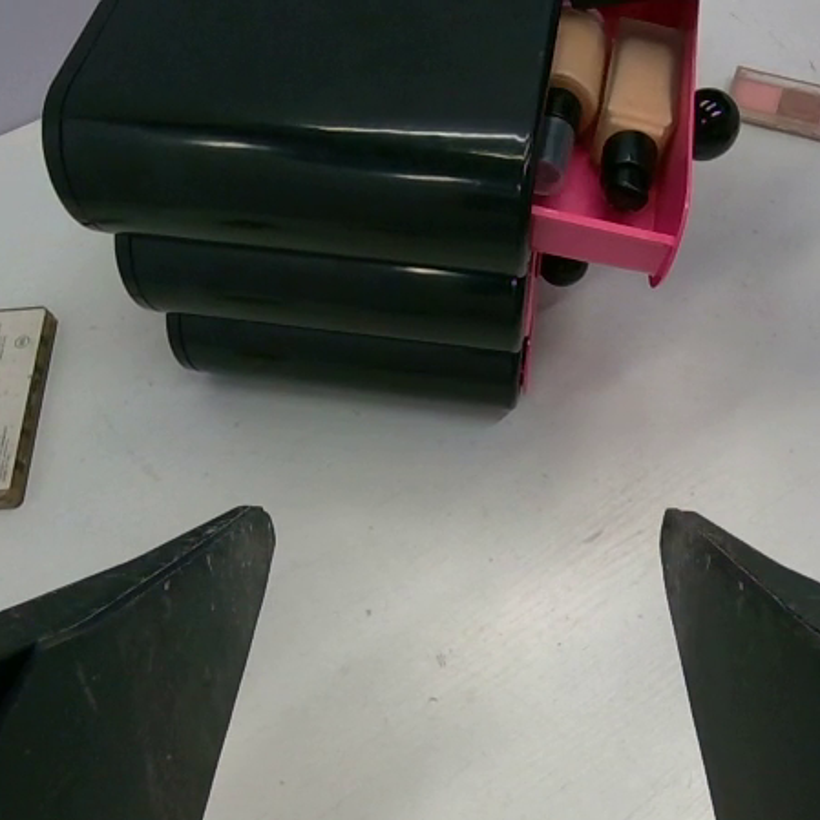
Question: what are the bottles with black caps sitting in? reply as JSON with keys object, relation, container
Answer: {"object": "bottles with black caps", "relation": "in", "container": "open pink drawer"}

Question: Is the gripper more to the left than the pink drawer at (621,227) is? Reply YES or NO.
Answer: YES.

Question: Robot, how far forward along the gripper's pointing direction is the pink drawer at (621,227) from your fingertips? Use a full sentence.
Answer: The approach-axis offset between the TCP and the pink drawer at (621,227) is 6.3 inches.

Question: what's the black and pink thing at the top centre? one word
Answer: Organizer

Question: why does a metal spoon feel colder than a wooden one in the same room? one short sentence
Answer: Metal conducts heat away from your hand faster than wood does, so it feels colder at the same temperature.

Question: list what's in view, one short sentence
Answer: There's a black organizer with an open pink drawer, some makeup bottles, a pink-toned palette, a flat case at the left edge, and two dark gripper fingers over a white table.

